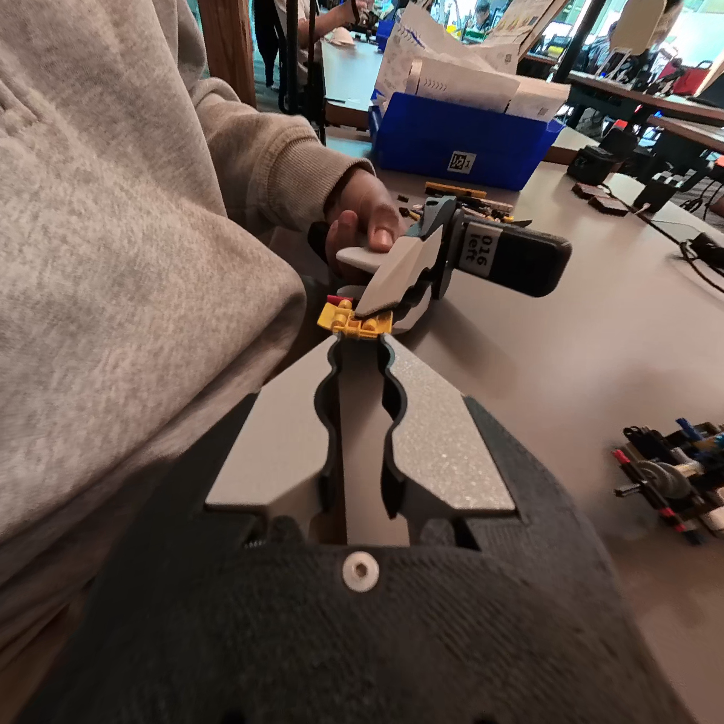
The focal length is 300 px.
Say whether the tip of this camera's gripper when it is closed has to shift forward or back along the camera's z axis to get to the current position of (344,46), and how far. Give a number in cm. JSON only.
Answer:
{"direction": "forward", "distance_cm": 122.1}

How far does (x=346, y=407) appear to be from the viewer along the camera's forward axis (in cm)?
21.0

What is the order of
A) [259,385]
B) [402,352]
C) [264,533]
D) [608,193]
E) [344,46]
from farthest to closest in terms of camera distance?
[344,46], [608,193], [259,385], [402,352], [264,533]

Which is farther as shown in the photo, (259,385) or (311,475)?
(259,385)

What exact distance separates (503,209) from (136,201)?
49.5 cm

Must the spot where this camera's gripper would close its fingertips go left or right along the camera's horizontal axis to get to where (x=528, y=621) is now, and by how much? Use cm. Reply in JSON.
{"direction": "right", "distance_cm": 2.4}

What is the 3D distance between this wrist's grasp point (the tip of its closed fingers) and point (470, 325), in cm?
17.1

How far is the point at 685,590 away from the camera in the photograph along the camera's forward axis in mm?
168

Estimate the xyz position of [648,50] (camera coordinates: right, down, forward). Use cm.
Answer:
(175.9, -191.1, 186.3)

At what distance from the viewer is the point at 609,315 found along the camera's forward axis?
33.5 centimetres

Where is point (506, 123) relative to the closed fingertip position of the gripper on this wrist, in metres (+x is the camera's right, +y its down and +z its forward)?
(0.224, -0.355, 0.317)

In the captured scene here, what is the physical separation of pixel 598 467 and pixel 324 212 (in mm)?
300

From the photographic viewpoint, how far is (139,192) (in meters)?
0.166

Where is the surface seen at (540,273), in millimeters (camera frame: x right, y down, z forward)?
(136, -67, 231)

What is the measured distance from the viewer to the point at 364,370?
233 millimetres

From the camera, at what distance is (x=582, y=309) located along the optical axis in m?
0.335

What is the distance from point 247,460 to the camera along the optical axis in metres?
0.073

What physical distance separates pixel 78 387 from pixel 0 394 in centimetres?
2.1

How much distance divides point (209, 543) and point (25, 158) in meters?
0.161

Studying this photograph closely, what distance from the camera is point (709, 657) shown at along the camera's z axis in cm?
14.9

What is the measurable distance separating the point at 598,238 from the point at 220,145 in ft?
1.757

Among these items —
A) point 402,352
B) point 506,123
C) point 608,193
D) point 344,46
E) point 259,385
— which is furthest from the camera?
point 344,46

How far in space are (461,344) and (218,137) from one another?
28.7 centimetres

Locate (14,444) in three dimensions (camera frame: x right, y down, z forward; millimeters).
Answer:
(-103, 25, 90)

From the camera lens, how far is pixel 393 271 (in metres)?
0.168

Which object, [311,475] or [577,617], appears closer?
[577,617]

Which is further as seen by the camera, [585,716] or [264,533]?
[264,533]
